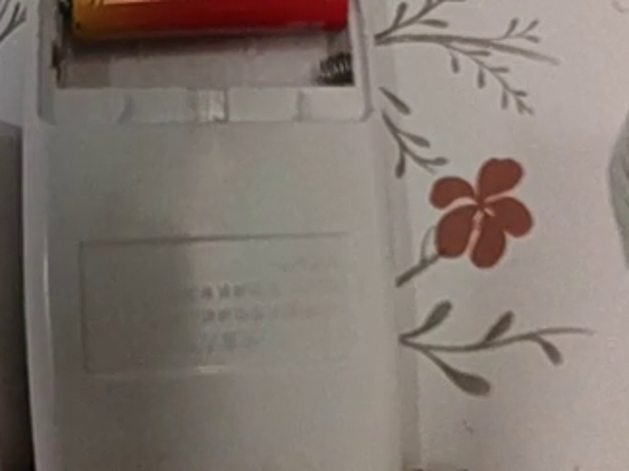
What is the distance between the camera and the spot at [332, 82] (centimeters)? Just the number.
10.0
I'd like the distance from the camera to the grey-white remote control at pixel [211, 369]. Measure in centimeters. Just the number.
8.5
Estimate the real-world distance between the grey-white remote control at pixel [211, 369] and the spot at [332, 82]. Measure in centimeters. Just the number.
4.7
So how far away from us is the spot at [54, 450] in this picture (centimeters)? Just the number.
8.0
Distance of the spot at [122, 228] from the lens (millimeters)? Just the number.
84
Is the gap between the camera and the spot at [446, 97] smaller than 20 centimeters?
yes
